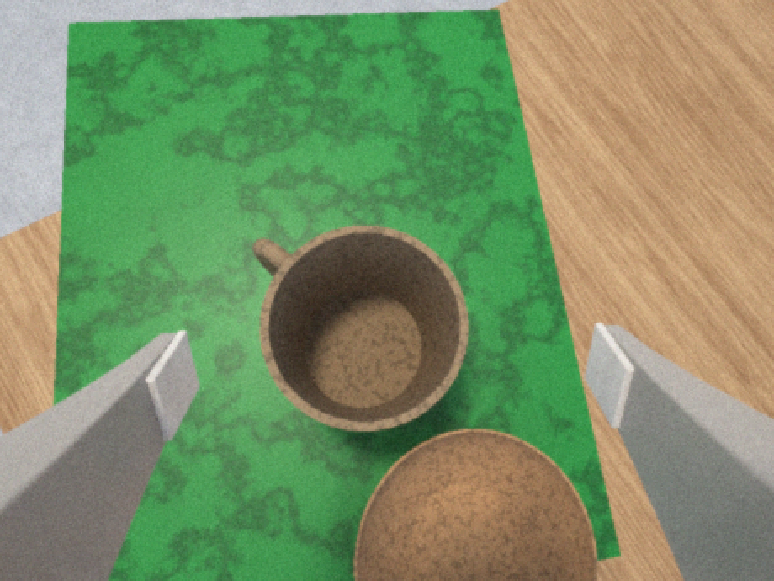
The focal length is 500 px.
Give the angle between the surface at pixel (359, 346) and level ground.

0 deg

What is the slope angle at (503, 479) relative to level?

39 deg

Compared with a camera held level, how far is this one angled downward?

76 deg

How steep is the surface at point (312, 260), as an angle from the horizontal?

86 deg

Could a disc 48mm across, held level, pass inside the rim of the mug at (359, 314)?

yep

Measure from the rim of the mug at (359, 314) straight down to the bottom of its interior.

89mm

